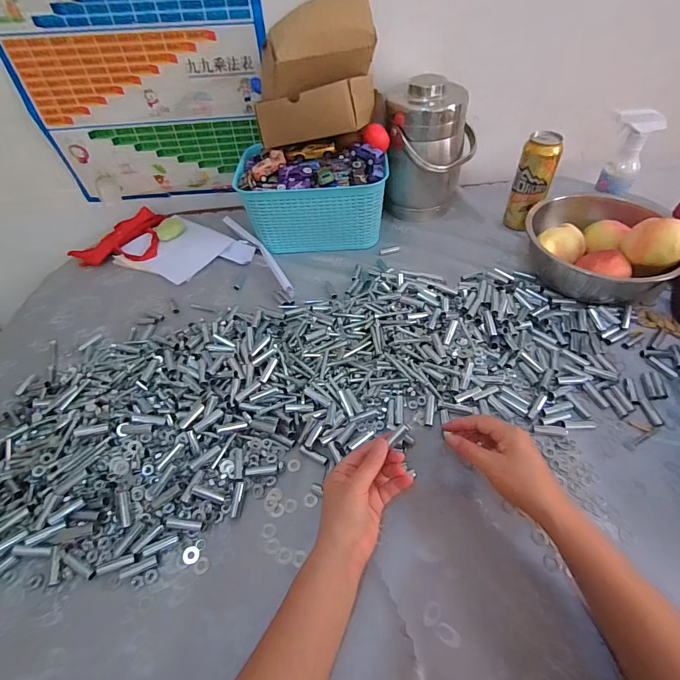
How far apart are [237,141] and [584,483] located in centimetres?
86.0

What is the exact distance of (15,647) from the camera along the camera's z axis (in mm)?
371

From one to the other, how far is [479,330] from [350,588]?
1.281ft

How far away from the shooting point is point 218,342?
1.921 ft

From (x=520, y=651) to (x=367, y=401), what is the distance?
29.8 cm

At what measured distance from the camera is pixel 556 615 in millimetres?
349

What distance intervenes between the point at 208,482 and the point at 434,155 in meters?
0.685

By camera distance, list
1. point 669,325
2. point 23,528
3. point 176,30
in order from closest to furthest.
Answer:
point 23,528 < point 669,325 < point 176,30

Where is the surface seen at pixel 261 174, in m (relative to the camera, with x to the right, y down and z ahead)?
(-0.138, -0.294, 0.673)

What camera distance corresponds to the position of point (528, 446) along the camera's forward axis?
14.26 inches

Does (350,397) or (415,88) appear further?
(415,88)

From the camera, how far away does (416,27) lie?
2.314ft

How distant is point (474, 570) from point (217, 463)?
31.8cm

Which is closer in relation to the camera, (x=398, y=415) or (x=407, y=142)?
(x=398, y=415)

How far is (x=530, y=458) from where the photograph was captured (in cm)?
35.6

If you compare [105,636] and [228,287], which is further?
[228,287]

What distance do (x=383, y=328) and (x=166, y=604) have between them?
0.426 meters

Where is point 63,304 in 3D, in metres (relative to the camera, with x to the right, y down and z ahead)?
(-0.517, -0.067, 0.713)

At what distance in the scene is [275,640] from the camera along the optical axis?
0.310 metres

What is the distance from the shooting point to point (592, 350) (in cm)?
54.7

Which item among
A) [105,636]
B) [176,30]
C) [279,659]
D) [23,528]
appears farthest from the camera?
[176,30]

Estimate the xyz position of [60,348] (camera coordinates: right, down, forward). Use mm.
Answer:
(-465, 14, 635)

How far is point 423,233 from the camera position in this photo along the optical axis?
0.767 m
